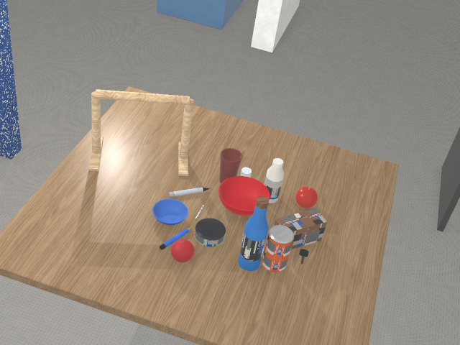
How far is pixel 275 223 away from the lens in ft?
5.75

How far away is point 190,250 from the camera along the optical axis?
165.5 cm

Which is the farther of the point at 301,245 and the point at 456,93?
the point at 456,93

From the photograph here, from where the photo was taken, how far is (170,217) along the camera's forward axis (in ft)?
5.91

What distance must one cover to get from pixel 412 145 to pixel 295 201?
206.2 centimetres

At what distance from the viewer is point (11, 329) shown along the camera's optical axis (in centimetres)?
245.3

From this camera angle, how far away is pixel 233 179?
1.90 meters

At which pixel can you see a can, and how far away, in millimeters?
(210, 232), 1733 millimeters

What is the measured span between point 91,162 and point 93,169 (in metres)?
0.03

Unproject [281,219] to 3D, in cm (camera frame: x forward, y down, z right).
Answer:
(174.7, 13.0, 14.2)

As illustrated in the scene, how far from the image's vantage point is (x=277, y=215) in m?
1.87

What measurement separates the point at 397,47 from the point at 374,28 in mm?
307

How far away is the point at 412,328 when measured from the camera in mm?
2717

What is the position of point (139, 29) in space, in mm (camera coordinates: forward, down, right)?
(4428, -997, -630)

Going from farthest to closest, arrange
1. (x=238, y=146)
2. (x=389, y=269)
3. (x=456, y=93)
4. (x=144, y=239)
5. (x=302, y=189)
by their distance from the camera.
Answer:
1. (x=456, y=93)
2. (x=389, y=269)
3. (x=238, y=146)
4. (x=302, y=189)
5. (x=144, y=239)

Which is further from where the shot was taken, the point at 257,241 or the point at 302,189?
the point at 302,189

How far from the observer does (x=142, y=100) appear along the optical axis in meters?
1.84

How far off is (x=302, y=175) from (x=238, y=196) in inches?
9.84
